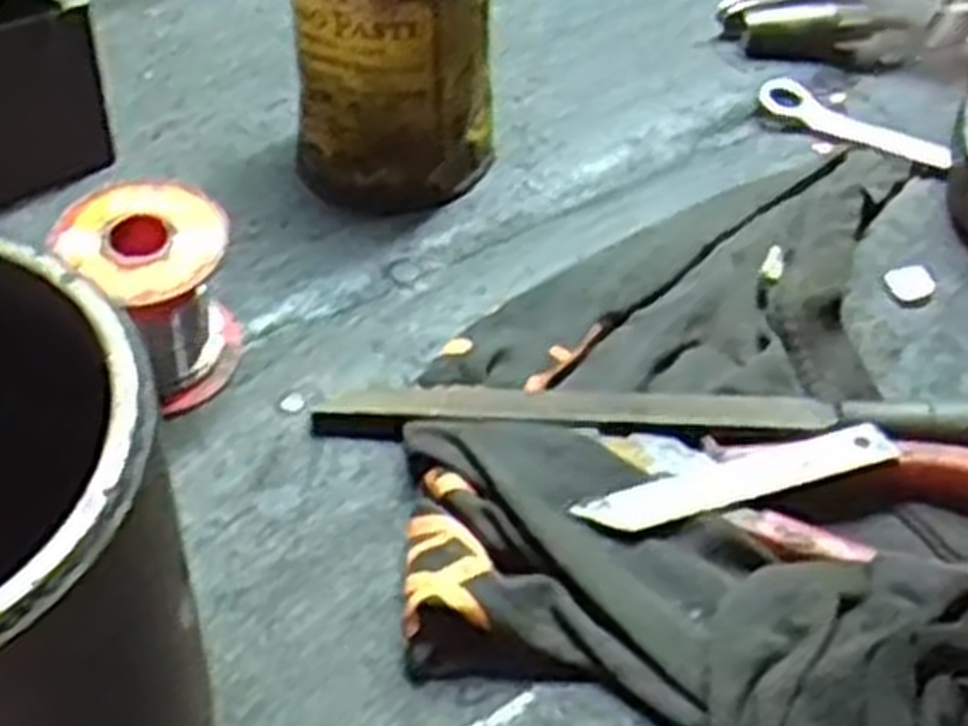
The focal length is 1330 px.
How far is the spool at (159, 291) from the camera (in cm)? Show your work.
Edges: (88, 194), (222, 389)
True size ~ 7.4 cm
Size in the image = sqrt((222 - 88)**2 + (389 - 194)**2) = 237 px
Depth = focal length * true size / size in the image = 1330 * 7.4 / 237 = 41.5 cm
